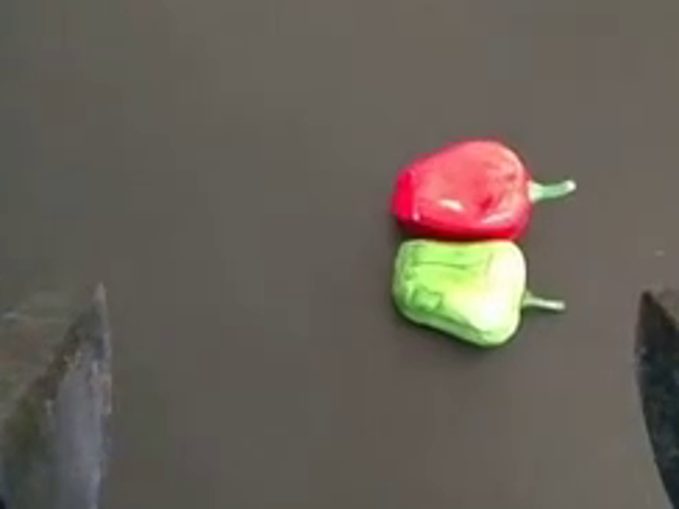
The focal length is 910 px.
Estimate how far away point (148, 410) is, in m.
0.256
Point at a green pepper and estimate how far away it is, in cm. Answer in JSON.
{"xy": [460, 293], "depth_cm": 24.4}
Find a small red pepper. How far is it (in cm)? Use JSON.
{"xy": [468, 193], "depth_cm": 25.4}
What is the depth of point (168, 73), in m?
0.303
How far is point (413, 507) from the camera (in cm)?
23.9
